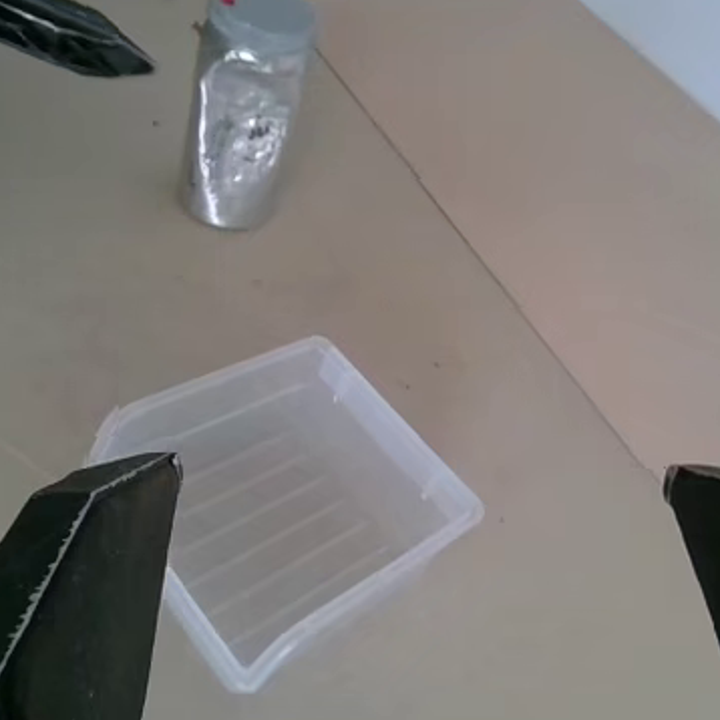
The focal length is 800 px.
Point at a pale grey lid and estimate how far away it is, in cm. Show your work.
Position in the image: (258, 17)
Opposite edges: (208, 16), (314, 16)
Apparent size = 314 - 208 = 106 px
Actual size ≈ 5.0 cm
Depth = focal length · actual size / apparent size = 800 · 5.0 / 106 = 37.7 cm
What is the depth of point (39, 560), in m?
0.069
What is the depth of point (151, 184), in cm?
43.4
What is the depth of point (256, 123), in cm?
38.1
